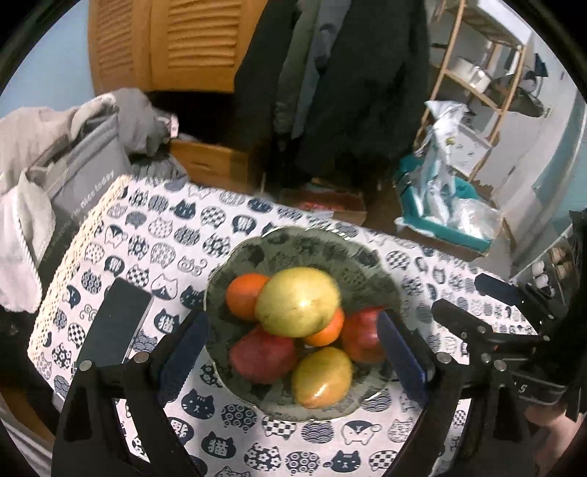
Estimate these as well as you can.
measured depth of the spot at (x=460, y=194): 64.0 centimeters
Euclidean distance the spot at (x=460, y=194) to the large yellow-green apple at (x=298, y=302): 80.0 centimeters
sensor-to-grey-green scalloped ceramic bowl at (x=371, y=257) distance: 34.4 centimeters
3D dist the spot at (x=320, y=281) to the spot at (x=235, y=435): 20.7 centimeters
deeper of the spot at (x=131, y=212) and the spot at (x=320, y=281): The spot at (x=131, y=212)
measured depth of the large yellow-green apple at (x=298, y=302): 18.7 centimeters
